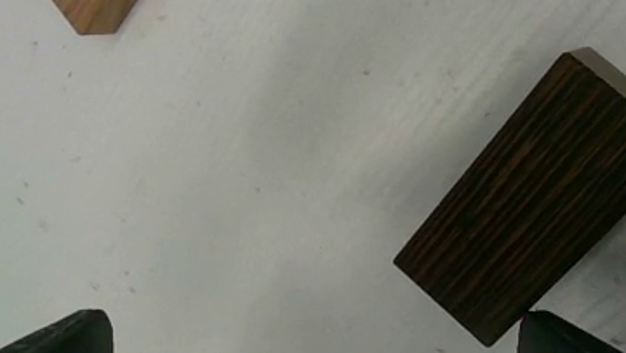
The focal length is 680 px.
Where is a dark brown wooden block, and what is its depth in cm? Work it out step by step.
Location: (590, 143)
Edges: (484, 151), (595, 243)
Span in the image = sqrt((595 - 484)**2 + (243 - 151)**2) = 144 px
Actual span ~ 2.9 cm
Distance = focal length * actual span / span in the image = 680 * 2.9 / 144 = 13.7 cm
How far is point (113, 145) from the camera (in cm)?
22.9
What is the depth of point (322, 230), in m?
0.20
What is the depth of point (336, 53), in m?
0.18
